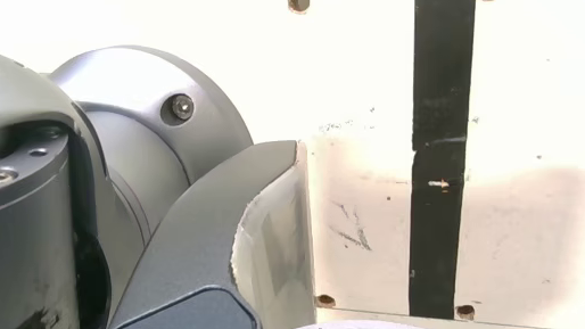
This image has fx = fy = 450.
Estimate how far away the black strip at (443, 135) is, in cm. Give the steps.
Actual size ≈ 2.0 cm
Edge pixels: (412, 134), (466, 137)
Size in pixels = √((466 - 412)² + (137 - 134)²) = 54 px
Depth = focal length · actual size / size in pixels = 450 · 2.0 / 54 = 16.7 cm
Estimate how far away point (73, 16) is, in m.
0.18
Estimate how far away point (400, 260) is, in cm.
19.6
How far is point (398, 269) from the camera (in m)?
0.20
